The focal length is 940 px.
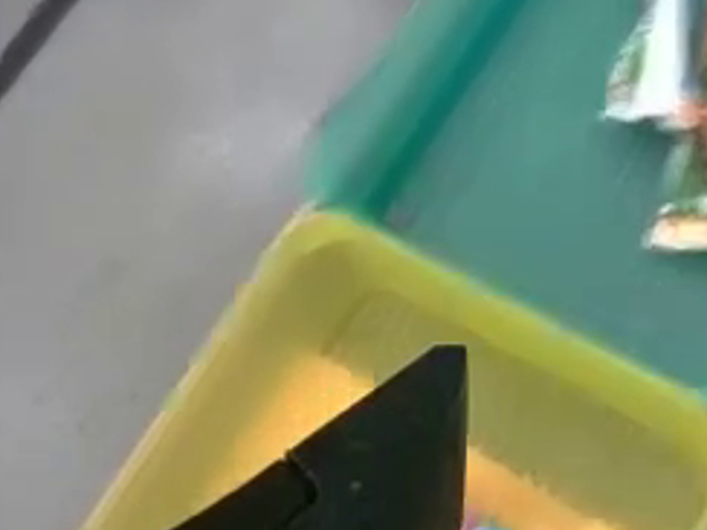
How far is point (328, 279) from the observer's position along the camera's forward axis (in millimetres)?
385

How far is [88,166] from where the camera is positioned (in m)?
1.604

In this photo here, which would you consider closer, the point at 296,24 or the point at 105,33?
the point at 296,24

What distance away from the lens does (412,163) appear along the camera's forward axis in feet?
1.390

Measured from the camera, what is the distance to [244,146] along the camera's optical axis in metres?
1.506

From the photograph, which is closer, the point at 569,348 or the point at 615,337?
the point at 569,348

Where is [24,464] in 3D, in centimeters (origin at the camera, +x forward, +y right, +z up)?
(142.8, -45.0, -27.9)

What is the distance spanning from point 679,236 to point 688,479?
0.094 metres

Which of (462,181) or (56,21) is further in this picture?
(56,21)

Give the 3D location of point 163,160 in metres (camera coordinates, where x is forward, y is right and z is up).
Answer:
(1.554, -0.291, 0.167)

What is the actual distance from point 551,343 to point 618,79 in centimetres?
13.2

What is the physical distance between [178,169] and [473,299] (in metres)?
1.250

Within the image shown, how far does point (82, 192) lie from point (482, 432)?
1572mm

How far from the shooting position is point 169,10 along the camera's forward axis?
5.495ft

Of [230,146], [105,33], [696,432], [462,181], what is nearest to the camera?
[696,432]

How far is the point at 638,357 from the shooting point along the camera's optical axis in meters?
0.362

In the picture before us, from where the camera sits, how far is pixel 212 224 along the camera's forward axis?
1.470m

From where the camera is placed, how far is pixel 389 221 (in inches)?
16.55

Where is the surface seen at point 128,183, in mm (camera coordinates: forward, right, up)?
(1560, -344, 130)

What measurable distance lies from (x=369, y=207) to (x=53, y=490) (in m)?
1.115

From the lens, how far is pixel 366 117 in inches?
15.36

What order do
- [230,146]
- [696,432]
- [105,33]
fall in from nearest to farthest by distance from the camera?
[696,432] < [230,146] < [105,33]

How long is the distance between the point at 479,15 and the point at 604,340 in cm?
15.7
